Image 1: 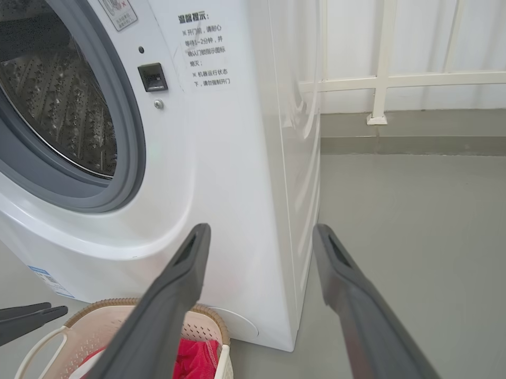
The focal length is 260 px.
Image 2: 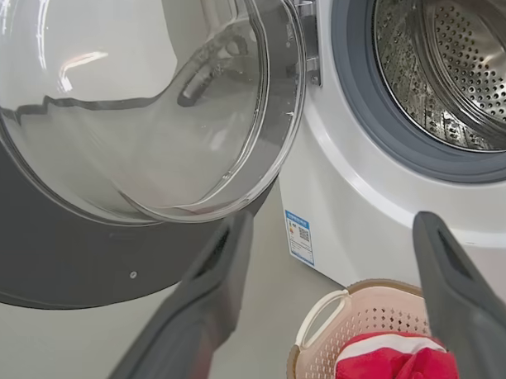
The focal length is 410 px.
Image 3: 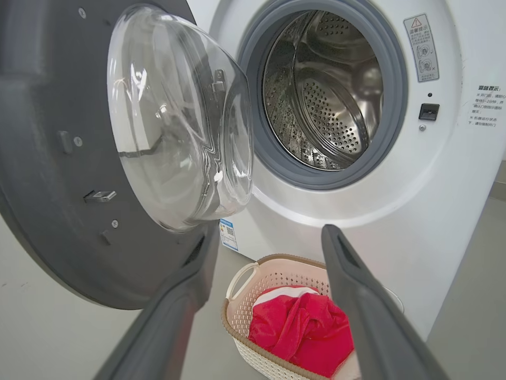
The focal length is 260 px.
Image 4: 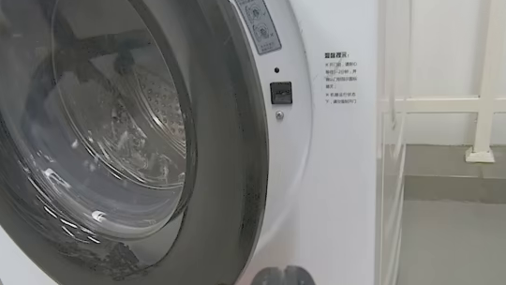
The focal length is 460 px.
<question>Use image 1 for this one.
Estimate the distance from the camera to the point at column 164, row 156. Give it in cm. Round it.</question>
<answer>26</answer>
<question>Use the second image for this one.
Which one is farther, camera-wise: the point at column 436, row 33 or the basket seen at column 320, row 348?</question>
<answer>point at column 436, row 33</answer>
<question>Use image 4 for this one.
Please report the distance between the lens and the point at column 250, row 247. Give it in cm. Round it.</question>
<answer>44</answer>
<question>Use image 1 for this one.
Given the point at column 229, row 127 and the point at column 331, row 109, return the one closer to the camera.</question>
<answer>point at column 229, row 127</answer>
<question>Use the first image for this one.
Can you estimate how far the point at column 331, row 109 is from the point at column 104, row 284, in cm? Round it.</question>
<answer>98</answer>
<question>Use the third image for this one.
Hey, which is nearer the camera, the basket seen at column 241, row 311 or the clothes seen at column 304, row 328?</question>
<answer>clothes</answer>
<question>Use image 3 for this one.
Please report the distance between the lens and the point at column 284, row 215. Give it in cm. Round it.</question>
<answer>58</answer>
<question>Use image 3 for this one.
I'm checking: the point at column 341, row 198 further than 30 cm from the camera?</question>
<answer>yes</answer>
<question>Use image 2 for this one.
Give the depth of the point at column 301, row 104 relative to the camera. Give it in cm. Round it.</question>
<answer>59</answer>
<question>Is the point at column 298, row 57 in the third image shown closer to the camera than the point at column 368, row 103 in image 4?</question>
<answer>no</answer>
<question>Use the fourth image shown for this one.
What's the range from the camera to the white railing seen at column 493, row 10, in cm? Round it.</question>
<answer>108</answer>
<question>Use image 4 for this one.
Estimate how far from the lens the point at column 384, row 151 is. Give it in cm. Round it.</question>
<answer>49</answer>
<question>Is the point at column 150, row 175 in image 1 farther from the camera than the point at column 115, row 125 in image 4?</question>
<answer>no</answer>
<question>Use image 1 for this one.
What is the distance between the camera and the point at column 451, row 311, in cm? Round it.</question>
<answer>45</answer>
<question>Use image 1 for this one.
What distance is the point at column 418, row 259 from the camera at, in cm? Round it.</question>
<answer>55</answer>
